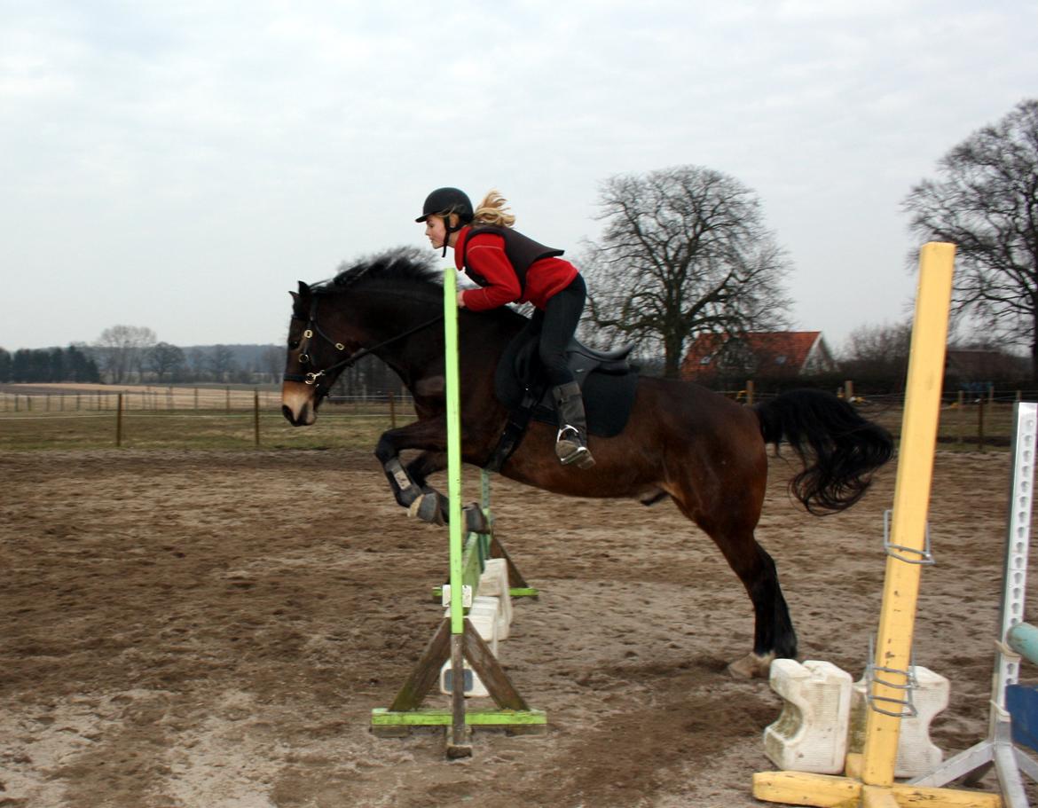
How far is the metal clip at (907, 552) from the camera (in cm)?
287.7
